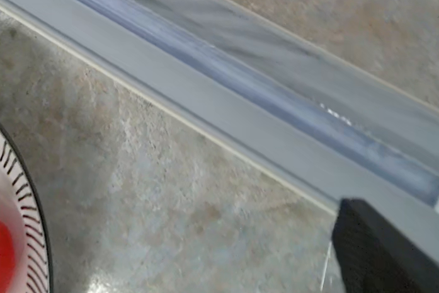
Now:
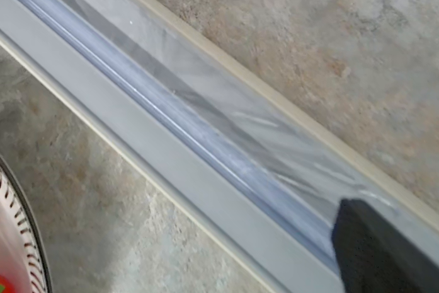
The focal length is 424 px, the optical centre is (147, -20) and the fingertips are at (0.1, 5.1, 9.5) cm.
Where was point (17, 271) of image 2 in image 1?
[9, 212]
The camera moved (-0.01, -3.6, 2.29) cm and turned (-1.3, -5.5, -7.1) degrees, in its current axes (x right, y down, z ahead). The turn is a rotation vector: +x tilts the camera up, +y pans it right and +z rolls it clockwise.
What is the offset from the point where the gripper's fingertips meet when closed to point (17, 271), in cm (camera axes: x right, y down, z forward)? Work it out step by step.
In image 1: (9, 212)
Lens distortion: small
Corrected for the turn = (9, 212) rotated by (1.3, 5.5, 7.1) degrees = (28, 178)
Parallax in y = 178 - 271 = -93 px
Pixels from centre = 178 - (-20) = 198 px
Depth = (focal length * move down - pixels from centre * move ahead) / parallax = (424 * (-3.6) - 198 * 2.29) / (-93) = (-1526.4 - 453.42) / (-93) = -1979.82 / (-93) = 21.3 cm
Right of the camera: about -6.5 cm
Down from the camera: about 13.6 cm
Offset = (right, down, depth) - fingertips = (-6.5, 13.6, 21.3) - (0.1, 5.1, 9.5) = (-6.6, 8.5, 11.8) cm
Between the fingers? no
